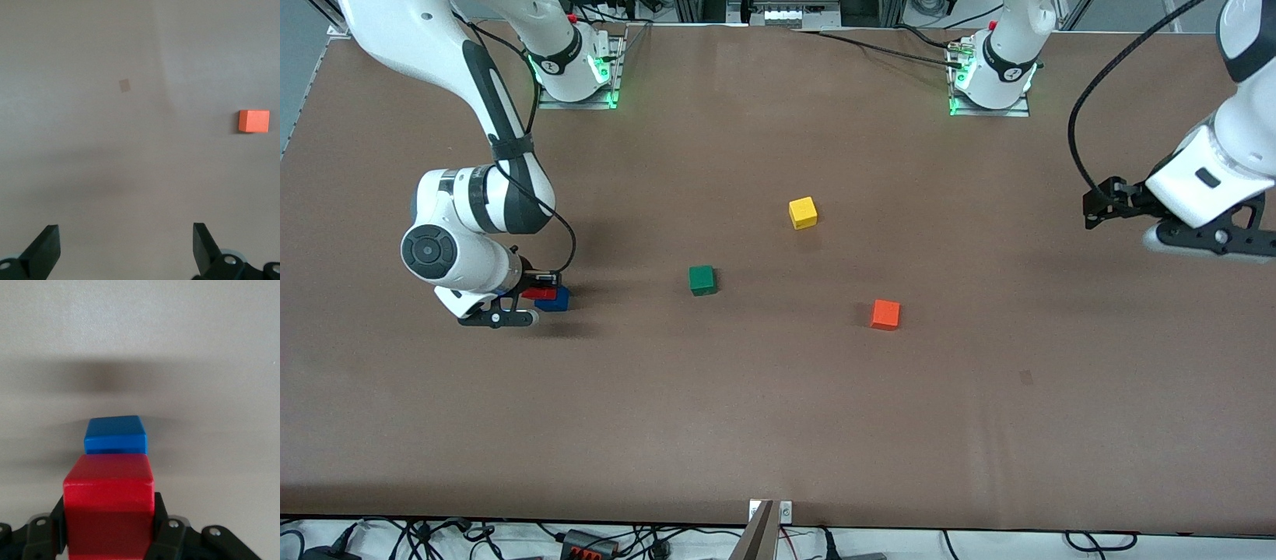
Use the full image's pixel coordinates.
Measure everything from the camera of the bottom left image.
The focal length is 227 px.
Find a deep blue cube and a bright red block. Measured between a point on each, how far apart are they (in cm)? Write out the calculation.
Deep blue cube: pixel (115, 435), depth ~ 17.9 cm
Bright red block: pixel (109, 505), depth ~ 12.1 cm
Gap in the image plane ~ 3.4 cm
Depth gap = 17.9 - 12.1 = 5.8 cm
Total distance = sqrt(gap in the image plane**2 + depth gap**2) = sqrt(3.4**2 + 5.8**2) = 6.7 cm
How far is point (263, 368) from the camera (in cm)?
21.7
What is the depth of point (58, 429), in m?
0.22
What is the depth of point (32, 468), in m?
0.23
